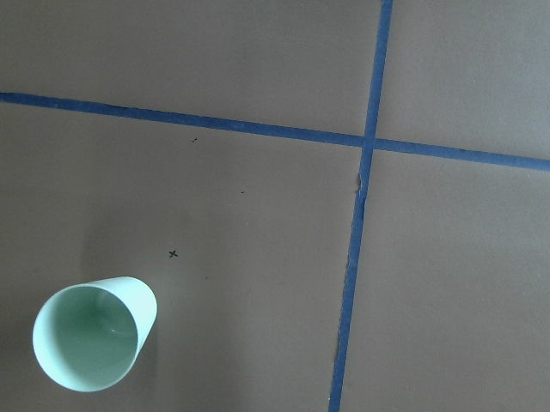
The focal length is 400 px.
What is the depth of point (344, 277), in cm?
36.8
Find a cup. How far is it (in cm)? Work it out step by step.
Pixel: (92, 326)
Edges: (44, 304), (138, 351)
Apparent size = sqrt((138 - 44)^2 + (351 - 304)^2) = 105 px
Actual size ≈ 8.5 cm
Depth = focal length * actual size / apparent size = 400 * 8.5 / 105 = 32.4 cm
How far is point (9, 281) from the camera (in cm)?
36.1
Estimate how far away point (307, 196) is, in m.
0.366
